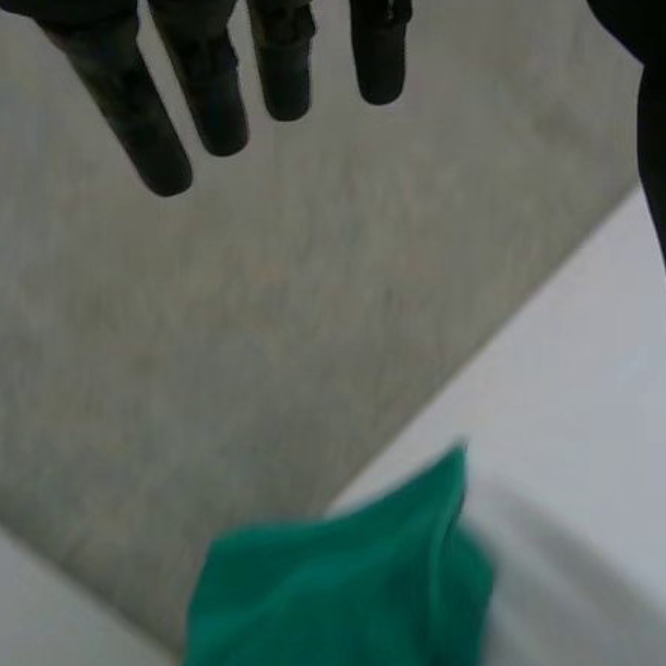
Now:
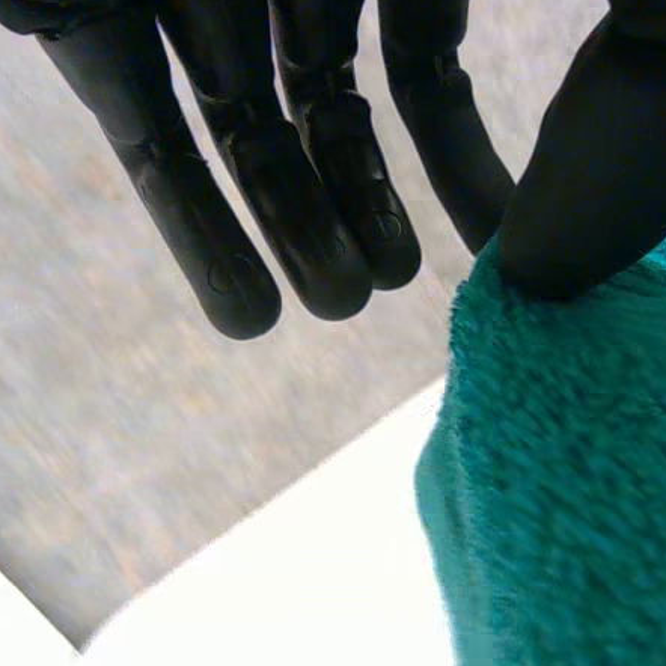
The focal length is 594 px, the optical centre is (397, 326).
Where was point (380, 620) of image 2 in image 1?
[656, 531]
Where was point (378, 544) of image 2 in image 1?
[586, 443]
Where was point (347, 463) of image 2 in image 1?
[477, 378]
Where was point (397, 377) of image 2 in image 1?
[512, 267]
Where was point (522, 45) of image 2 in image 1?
out of view
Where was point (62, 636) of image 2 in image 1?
[162, 653]
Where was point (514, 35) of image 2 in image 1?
out of view
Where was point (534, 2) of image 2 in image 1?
out of view
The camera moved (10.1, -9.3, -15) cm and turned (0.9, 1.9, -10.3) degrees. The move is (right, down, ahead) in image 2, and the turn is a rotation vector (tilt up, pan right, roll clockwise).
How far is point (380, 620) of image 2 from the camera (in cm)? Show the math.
In image 1: (656, 531)
Lens distortion: small
Corrected for the turn = (656, 531) rotated by (-0.9, -1.9, 10.3) degrees = (593, 580)
Parallax in x = 593 − 380 = 213 px
Pixels from centre = 593 − 397 = 196 px
Depth = (focal length × move right − pixels from centre × move ahead) / parallax = (594 × 10.1 − 196 × (-15)) / 213 = (5999.4 − (-2940)) / 213 = 8939.4 / 213 = 42.0 cm
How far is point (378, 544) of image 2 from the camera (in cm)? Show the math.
In image 1: (586, 443)
Lens distortion: small
Corrected for the turn = (586, 443) rotated by (-0.9, -1.9, 10.3) degrees = (541, 482)
Parallax in x = 541 − 378 = 163 px
Pixels from centre = 541 − 397 = 144 px
Depth = (focal length × move right − pixels from centre × move ahead) / parallax = (594 × 10.1 − 144 × (-15)) / 163 = (5999.4 − (-2160)) / 163 = 8159.4 / 163 = 50.1 cm
